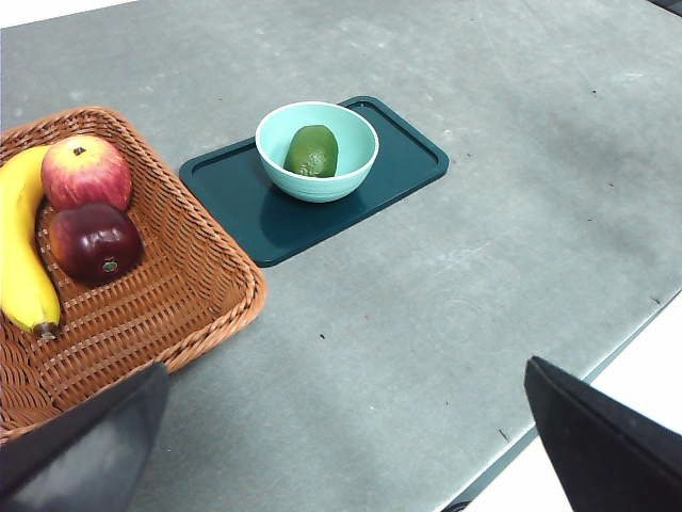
Prompt: How much is the width of the dark green avocado at pixel column 311, row 149? Use cm.
Response: roughly 4.9 centimetres

Prompt: How far away from the viewer does the red apple at pixel column 86, row 172 sit? Use cm.
Response: roughly 39.5 centimetres

Prompt: Guess how far the dark tray at pixel column 410, row 160 is from the lens. Use cm.
Response: roughly 54.5 centimetres

Prompt: Estimate how far the dark green avocado at pixel column 311, row 149 lies from the red apple at pixel column 86, row 172 in the physical scene. Use cm.
Response: roughly 19.6 centimetres

